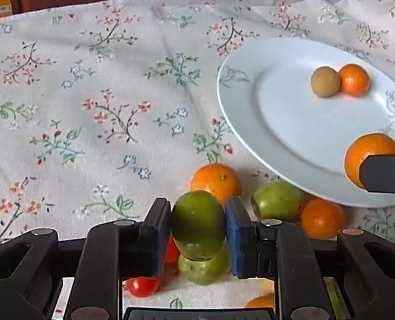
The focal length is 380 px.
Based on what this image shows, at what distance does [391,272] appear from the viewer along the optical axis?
0.082 metres

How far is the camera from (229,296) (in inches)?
8.33

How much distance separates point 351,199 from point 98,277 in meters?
0.209

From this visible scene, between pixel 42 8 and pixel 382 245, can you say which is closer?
pixel 382 245

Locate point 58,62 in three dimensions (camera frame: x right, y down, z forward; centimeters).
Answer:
(-12.7, -8.7, 31.7)

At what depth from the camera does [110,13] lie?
1.176 ft

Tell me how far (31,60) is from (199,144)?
0.583 feet

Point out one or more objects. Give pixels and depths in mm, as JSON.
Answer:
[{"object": "green fruit", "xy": [197, 224], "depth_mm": 147}, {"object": "plate", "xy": [280, 131], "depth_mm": 289}]

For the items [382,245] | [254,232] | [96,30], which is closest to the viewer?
[382,245]

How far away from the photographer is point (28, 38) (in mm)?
326

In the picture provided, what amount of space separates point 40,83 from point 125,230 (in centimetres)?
23.9

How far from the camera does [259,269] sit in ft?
0.358

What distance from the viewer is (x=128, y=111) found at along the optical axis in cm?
29.3

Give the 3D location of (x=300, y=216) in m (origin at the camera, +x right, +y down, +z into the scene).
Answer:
(0.067, 0.038, 0.241)

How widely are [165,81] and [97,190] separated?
0.119 metres

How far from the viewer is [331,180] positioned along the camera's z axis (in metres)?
0.257

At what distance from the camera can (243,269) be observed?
0.361 feet
